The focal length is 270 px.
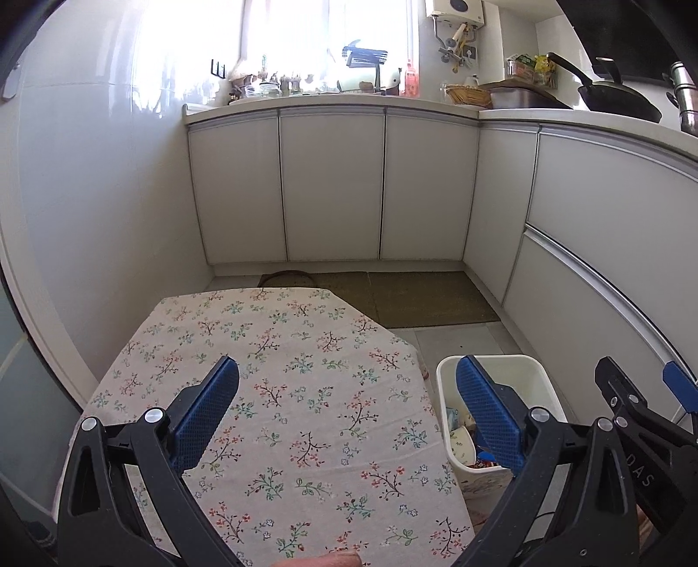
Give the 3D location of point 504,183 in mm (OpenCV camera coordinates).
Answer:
(548, -359, 786)

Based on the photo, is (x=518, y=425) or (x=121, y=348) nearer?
(x=518, y=425)

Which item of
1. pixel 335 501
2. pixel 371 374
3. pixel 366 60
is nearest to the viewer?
pixel 335 501

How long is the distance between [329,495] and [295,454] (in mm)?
73

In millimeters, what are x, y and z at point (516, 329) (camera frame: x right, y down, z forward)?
(593, 155, 811)

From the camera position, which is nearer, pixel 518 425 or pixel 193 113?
pixel 518 425

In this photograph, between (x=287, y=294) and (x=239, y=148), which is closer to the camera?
(x=287, y=294)

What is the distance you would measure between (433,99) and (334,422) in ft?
5.378

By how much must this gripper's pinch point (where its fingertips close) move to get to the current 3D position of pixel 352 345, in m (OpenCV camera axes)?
(0.008, 0.073, 0.342)

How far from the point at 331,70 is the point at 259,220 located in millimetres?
1045

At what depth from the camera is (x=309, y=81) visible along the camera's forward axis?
48.37 inches

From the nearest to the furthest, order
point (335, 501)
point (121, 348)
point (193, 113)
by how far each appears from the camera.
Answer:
point (335, 501), point (121, 348), point (193, 113)

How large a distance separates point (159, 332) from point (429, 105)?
1.113 m

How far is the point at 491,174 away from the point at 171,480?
3.620 feet

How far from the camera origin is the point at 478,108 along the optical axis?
84.8cm

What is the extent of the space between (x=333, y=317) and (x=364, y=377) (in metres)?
0.166

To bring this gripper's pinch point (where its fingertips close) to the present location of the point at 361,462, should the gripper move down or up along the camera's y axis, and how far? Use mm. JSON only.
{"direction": "down", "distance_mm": 188}

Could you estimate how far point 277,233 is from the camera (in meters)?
1.083

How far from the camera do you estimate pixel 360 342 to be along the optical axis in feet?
1.576

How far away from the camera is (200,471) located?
0.249 m

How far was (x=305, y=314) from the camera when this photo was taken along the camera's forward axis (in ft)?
1.789

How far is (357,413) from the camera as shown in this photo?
1.156 feet

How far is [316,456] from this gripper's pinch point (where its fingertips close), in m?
0.249

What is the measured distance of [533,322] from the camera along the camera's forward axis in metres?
0.673

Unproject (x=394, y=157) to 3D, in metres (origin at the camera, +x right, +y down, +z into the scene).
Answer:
(0.177, -0.490, 0.945)

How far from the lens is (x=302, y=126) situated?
0.867 metres

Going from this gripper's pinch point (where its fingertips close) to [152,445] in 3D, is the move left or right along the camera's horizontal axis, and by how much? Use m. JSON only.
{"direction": "left", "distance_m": 0.053}
